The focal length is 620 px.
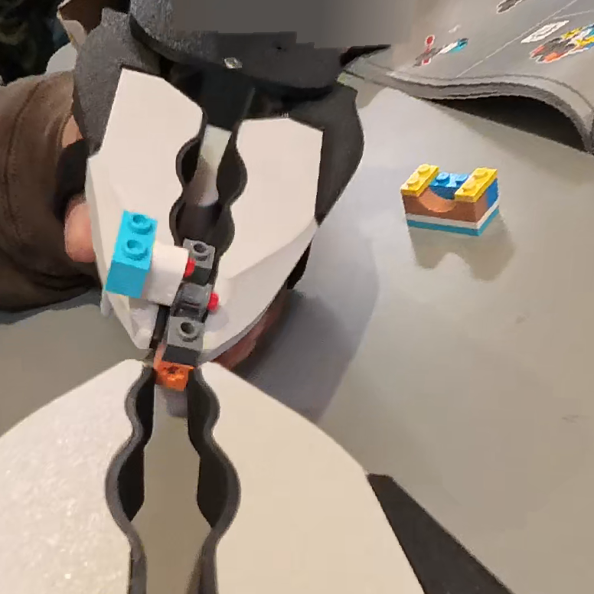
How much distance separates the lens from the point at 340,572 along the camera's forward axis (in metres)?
0.076

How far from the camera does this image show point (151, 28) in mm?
205

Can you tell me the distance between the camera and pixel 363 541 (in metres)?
0.083

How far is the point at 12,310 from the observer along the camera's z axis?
1.129ft

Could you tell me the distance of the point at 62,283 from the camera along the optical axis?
0.331 meters

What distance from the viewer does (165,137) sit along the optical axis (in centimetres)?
17.9

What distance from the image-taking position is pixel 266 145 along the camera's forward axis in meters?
0.196

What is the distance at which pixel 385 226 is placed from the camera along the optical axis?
30.1cm
